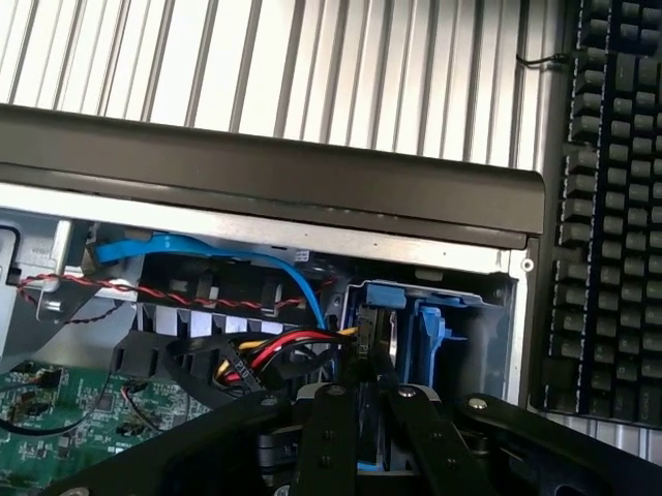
Operator: At which pixel can you see the keyboard, and how far away, in centimetres?
Robot: (610,207), 30.6 centimeters
Operator: Distance to the spot at (140,238) exceeds distance to the spot at (109,466) by how much, in centimetres? Number only.
Robot: 9.9
